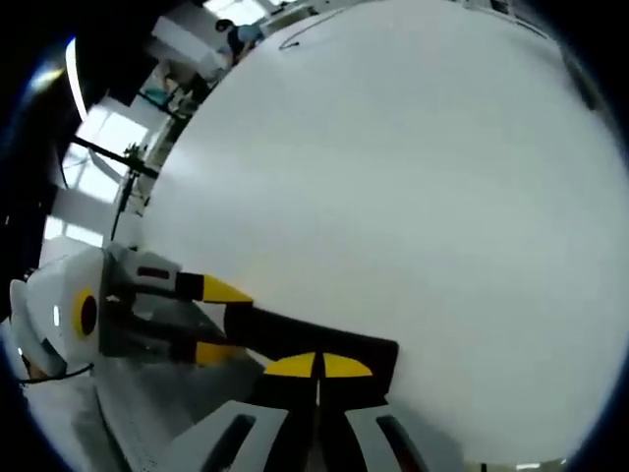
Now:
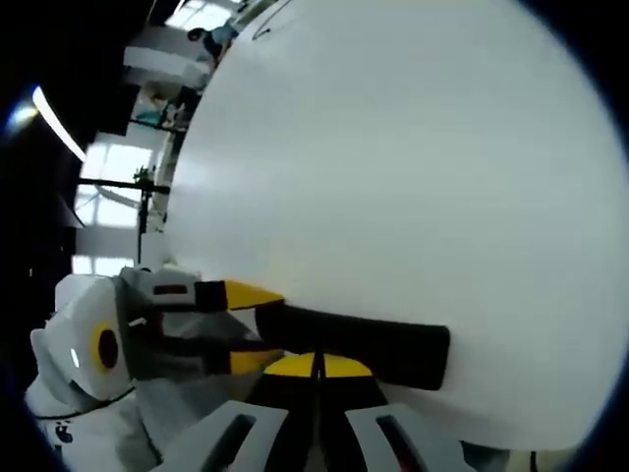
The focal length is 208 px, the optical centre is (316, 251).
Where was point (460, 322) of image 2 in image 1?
[410, 340]
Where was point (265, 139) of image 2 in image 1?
[264, 149]
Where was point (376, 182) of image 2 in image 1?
[355, 210]
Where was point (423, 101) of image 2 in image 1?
[412, 147]
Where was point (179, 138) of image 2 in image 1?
[179, 124]
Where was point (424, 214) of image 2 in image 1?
[390, 245]
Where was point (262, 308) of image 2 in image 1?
[232, 306]
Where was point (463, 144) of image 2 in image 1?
[438, 190]
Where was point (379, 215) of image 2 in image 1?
[352, 239]
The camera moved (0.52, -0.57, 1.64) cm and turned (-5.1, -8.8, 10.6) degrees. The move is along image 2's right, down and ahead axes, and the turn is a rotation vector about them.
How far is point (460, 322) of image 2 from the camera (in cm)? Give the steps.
Match in image 1: (410, 340)
Lens distortion: too large to triangulate
Estimated depth: about 8.7 cm
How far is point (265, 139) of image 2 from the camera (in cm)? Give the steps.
Match in image 1: (264, 149)
Lens distortion: too large to triangulate
Estimated depth: about 21.0 cm
